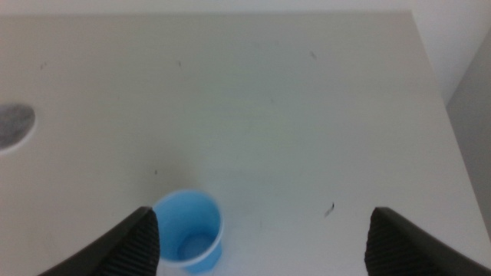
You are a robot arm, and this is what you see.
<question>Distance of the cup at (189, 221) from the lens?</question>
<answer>35.1cm</answer>
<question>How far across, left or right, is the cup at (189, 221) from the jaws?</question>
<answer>left 6.2cm</answer>
